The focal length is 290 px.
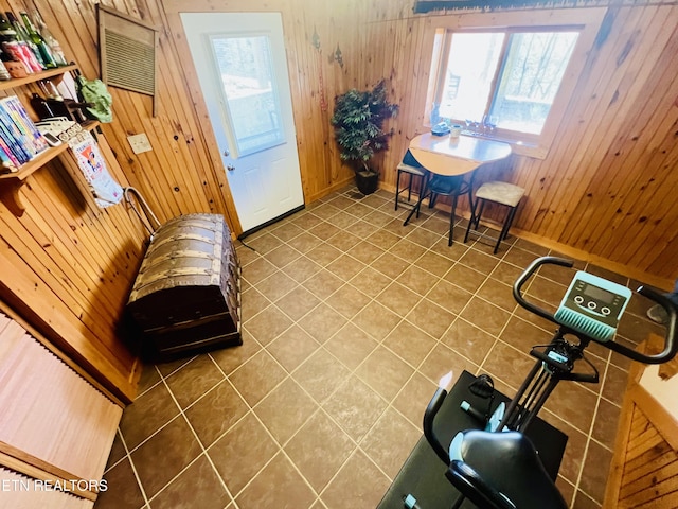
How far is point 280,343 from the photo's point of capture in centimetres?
222

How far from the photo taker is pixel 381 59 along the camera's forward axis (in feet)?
11.1

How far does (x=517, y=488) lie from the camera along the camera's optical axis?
963mm

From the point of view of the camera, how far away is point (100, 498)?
1.50 m

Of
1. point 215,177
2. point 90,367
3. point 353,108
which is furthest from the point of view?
point 353,108

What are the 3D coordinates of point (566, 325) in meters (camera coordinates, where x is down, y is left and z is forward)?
(0.23, -0.75, 0.95)

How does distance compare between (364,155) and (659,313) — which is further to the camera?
(364,155)

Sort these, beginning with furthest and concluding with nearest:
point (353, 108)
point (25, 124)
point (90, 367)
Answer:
point (353, 108), point (90, 367), point (25, 124)

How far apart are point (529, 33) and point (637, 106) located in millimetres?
1070

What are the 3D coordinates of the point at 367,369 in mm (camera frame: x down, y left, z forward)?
(811, -198, 2025)

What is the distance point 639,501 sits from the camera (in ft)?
4.10

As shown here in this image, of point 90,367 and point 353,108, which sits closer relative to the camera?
point 90,367

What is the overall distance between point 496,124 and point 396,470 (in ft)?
10.4

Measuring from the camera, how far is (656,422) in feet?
4.47

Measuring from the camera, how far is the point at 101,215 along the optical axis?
6.29ft

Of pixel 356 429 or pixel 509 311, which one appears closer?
pixel 356 429

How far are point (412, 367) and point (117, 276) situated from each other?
2138mm

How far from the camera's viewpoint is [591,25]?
2.15 meters

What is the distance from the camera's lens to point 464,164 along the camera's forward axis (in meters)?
2.65

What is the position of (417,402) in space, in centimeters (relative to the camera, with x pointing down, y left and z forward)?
(95, -51, 184)

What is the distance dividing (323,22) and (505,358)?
3.61 meters

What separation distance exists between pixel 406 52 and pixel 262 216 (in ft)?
8.07

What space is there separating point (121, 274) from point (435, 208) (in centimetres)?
338
